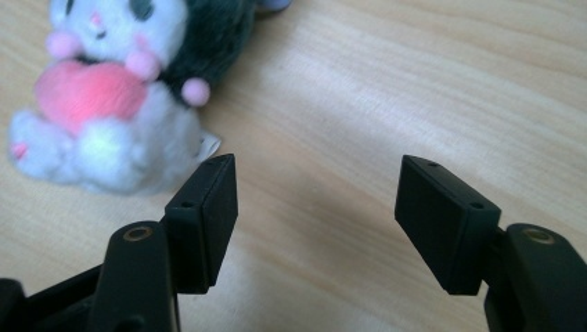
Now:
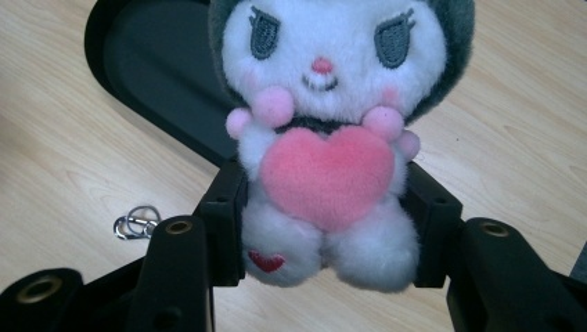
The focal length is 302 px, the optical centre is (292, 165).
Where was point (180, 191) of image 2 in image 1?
out of view
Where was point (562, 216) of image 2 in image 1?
out of view
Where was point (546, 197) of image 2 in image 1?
out of view
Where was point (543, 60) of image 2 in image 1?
out of view
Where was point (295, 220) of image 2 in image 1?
moved
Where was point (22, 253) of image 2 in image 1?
out of view
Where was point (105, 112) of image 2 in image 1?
out of view
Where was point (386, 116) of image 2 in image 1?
moved
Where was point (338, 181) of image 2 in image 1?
moved
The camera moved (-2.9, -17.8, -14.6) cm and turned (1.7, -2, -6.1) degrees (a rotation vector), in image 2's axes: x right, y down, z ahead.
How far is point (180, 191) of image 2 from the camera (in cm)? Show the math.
In image 1: out of view, so can't triangulate
Depth: about 30.4 cm
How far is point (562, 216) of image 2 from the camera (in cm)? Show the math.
In image 1: out of view, so can't triangulate
Depth: about 30.0 cm
